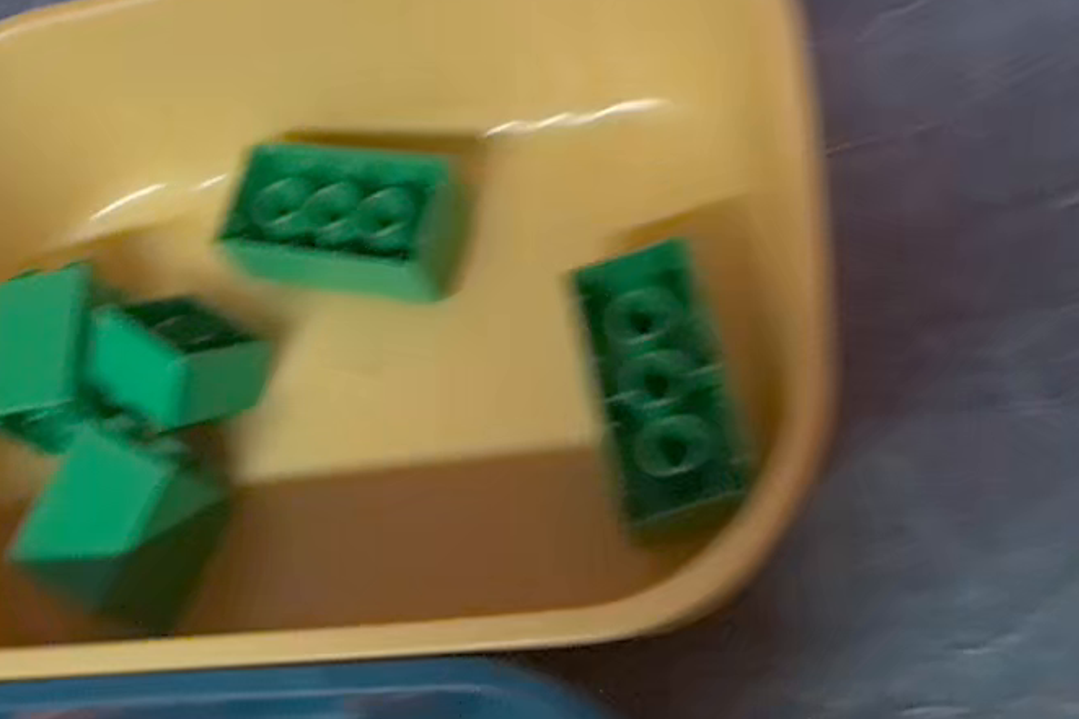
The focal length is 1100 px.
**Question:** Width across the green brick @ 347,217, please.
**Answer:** ~4.0 centimeters

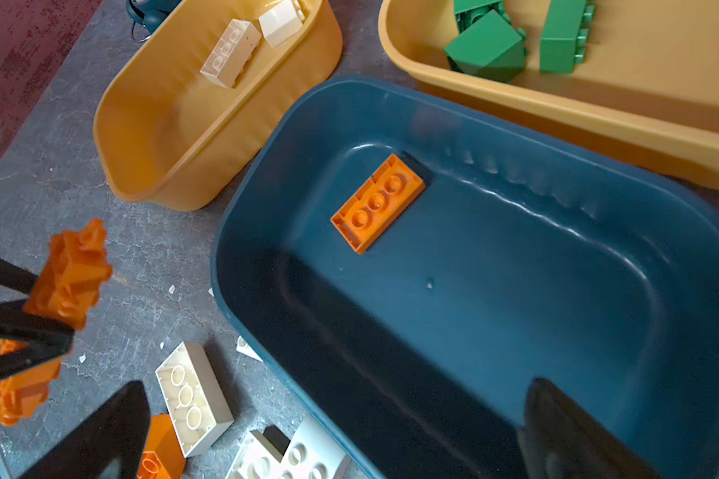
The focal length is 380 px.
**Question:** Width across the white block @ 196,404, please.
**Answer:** ~4.1 centimeters

